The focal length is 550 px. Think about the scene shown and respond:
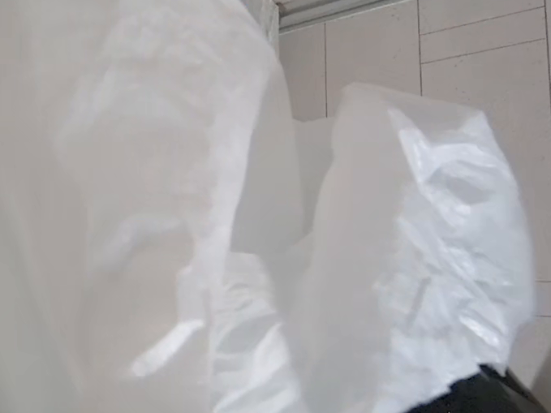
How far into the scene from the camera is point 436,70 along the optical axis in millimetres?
847

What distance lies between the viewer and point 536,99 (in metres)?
0.814

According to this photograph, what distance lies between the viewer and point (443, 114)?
0.437 feet

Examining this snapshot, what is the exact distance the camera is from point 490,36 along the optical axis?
83.2cm

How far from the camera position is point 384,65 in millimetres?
867

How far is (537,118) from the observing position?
0.812 m
